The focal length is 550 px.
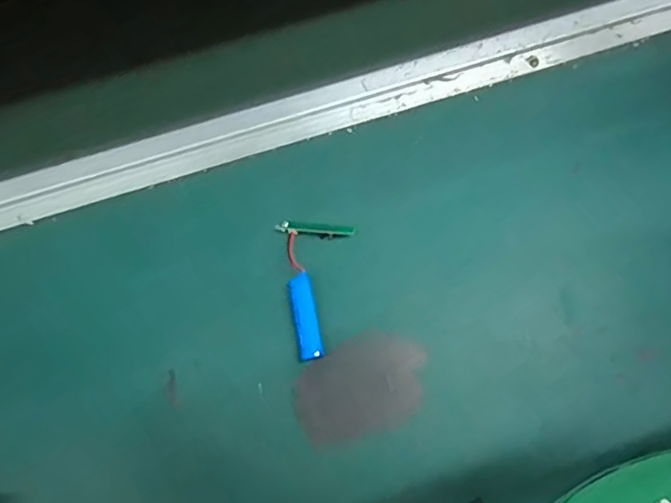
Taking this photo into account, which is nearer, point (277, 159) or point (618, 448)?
point (618, 448)

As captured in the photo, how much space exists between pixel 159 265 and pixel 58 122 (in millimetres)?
178

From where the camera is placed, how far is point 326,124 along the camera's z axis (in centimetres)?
49.7

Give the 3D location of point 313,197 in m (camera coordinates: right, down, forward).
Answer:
(-0.019, -0.047, 0.481)

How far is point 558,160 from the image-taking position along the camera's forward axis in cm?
47.7

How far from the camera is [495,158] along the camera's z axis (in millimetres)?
477

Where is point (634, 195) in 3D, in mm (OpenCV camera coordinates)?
(260, -49, 469)

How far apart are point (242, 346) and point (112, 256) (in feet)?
0.448

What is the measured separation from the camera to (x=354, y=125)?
496 mm

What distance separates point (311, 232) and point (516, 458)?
24.1cm

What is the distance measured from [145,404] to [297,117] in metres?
0.276

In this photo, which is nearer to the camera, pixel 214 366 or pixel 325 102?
pixel 214 366

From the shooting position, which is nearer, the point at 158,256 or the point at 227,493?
the point at 227,493

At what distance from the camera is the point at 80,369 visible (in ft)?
1.491

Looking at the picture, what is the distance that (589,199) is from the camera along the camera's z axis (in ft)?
1.539

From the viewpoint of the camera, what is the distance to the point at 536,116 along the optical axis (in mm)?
484

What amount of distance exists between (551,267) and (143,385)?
348mm

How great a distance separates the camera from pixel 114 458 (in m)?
0.441

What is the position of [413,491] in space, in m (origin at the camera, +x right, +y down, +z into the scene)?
(0.059, 0.182, 0.416)

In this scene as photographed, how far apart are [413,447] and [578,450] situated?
4.92 inches

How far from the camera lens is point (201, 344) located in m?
0.456
